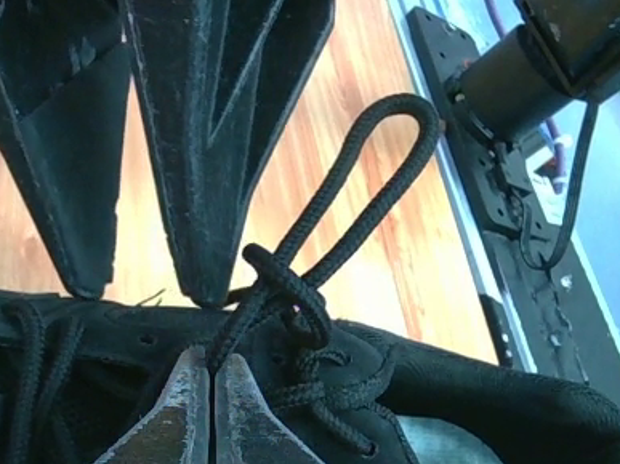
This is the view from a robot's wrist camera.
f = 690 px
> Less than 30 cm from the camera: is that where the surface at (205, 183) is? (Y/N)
Y
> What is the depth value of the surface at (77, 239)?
Looks like 15.4 cm.
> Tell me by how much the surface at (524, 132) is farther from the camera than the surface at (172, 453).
Depth difference is 41.7 cm.
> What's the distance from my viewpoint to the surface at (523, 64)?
Depth: 47.1 cm.
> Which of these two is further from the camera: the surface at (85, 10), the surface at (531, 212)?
It's the surface at (531, 212).
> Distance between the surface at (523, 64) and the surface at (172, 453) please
43.4 cm
